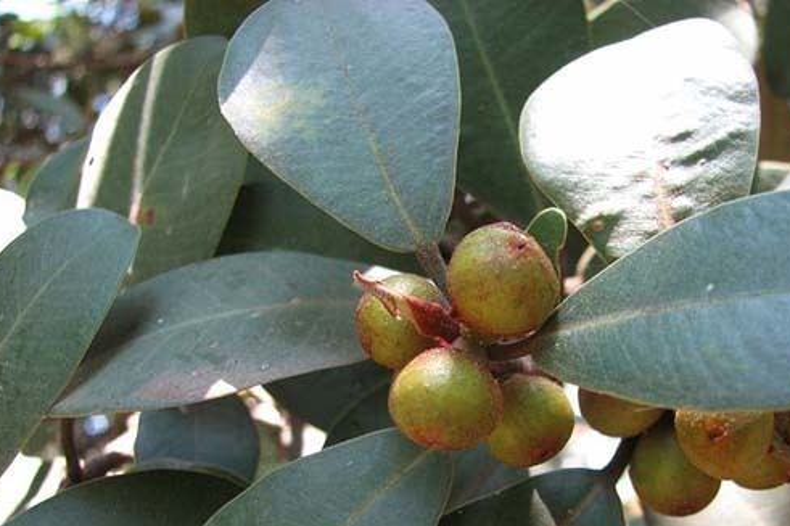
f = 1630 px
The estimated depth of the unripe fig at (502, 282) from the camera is twenty-one centimetres.
